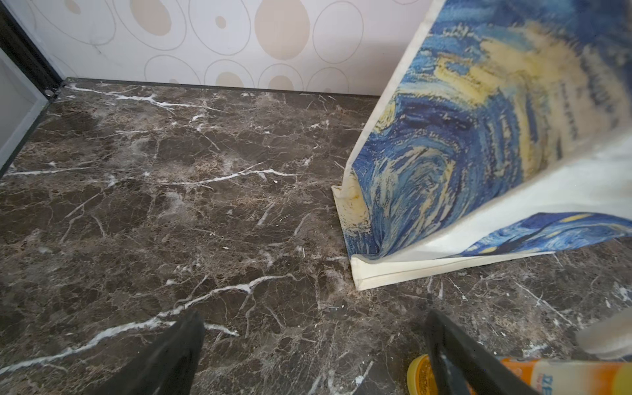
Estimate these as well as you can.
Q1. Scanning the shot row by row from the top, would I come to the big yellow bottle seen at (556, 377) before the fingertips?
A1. No.

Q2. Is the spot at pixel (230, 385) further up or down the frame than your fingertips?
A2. In the frame, the spot at pixel (230, 385) appears further down.

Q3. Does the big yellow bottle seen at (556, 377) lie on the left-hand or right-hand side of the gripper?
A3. From what I can see, right.

